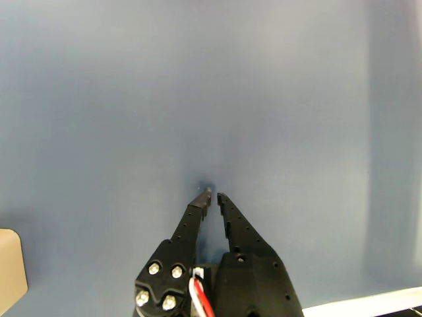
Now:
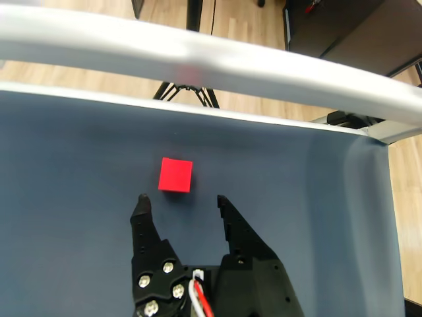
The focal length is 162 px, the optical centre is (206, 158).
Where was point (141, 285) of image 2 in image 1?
on the gripper
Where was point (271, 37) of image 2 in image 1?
out of view
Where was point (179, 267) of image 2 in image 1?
on the gripper
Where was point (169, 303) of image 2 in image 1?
on the gripper
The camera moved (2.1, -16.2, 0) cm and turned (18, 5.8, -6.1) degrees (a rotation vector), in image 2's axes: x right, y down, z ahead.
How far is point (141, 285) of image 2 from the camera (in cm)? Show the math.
Match in image 1: it moves with the camera, so can't triangulate
Depth ~ 7.1 cm
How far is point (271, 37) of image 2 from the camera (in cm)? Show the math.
Match in image 1: out of view, so can't triangulate
Depth ~ 114.6 cm
